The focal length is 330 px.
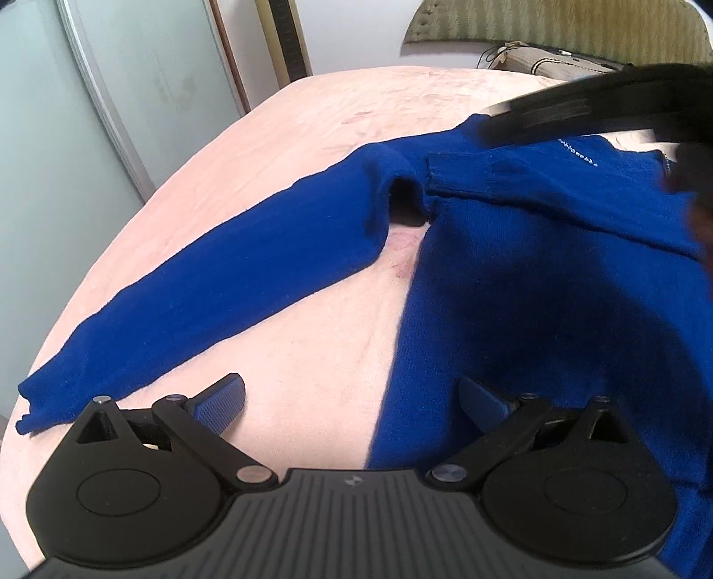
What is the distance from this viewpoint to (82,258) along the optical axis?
55.9 centimetres

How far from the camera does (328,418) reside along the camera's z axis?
138 millimetres

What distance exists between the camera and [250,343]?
171 mm

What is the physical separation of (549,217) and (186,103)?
3.760 ft

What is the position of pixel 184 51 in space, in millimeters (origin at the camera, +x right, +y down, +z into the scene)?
(-581, -848, 824)

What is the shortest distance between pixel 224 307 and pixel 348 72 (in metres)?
0.594

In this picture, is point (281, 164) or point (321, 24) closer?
point (281, 164)

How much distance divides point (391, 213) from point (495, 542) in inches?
8.18

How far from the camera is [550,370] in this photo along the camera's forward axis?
13.1 cm

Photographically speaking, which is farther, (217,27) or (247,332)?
(217,27)

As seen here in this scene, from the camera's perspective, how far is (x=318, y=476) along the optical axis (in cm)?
6.0

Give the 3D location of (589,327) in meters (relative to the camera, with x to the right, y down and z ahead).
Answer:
(0.119, 0.016, 0.137)

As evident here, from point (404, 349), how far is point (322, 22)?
54.33 inches

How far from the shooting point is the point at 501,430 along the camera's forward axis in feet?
0.246

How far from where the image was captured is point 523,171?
219 mm

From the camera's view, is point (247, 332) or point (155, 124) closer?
point (247, 332)

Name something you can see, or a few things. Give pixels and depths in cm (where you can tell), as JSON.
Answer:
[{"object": "blue sweater", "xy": [556, 311], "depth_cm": 14.6}, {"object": "pink bed sheet", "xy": [311, 379], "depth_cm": 15.2}, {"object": "frosted glass door", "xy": [89, 133]}, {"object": "olive padded headboard", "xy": [556, 26]}]

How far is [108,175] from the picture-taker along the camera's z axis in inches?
24.19
